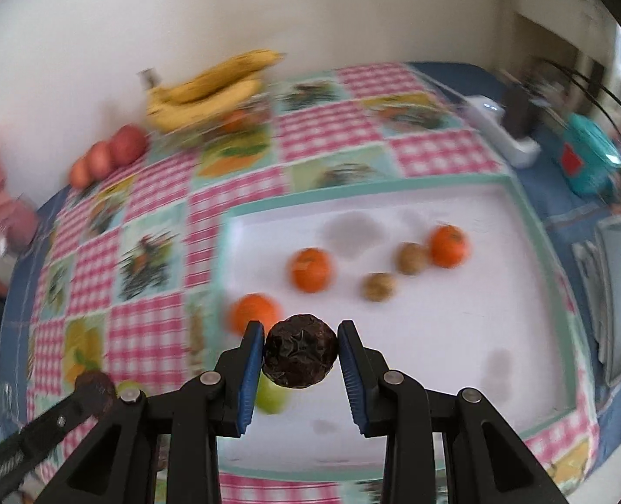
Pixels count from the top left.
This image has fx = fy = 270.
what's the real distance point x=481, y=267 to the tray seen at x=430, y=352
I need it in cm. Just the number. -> 9.1
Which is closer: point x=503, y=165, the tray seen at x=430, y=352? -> tray seen at x=430, y=352
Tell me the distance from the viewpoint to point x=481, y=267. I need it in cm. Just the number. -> 20.3
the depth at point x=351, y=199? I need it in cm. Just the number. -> 24.6
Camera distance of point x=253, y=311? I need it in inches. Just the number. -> 7.5
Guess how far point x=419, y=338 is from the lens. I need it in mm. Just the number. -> 189
